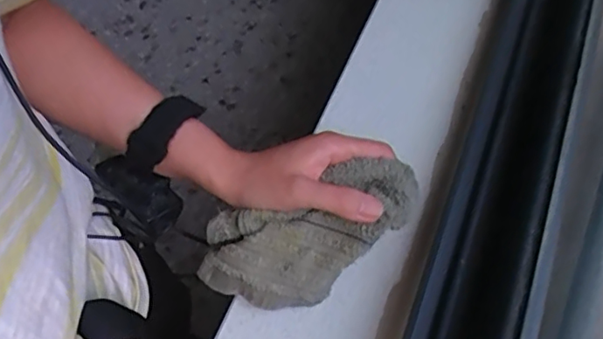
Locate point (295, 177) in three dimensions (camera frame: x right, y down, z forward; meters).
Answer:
(-0.004, 0.005, 0.372)

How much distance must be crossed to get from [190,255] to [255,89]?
41.74 inches

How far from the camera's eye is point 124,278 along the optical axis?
401 mm

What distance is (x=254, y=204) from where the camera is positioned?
38.3 centimetres

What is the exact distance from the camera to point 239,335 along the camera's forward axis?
15.34 inches

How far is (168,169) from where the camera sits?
40.7 centimetres

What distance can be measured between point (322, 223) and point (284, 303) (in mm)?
60

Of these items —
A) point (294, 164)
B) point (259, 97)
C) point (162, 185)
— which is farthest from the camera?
point (259, 97)

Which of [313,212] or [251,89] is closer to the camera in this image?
[313,212]

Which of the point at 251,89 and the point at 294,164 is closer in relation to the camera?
the point at 294,164

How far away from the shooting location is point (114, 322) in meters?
0.36

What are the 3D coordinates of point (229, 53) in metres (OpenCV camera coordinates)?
(-0.214, -0.344, 1.686)

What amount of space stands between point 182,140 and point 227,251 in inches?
3.31

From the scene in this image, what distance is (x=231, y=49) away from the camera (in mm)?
1688

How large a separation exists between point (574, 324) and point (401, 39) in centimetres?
65.2

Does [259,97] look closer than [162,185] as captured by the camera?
No

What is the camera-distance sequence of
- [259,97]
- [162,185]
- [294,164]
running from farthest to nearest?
[259,97] → [162,185] → [294,164]

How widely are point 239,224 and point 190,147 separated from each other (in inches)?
2.55

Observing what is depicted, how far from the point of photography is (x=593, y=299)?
40.8 centimetres

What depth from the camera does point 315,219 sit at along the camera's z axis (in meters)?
0.39

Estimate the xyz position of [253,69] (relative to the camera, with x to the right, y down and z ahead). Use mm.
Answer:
(-140, -293, 1663)

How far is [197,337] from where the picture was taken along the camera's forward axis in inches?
23.83

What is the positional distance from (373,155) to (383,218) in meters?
0.04
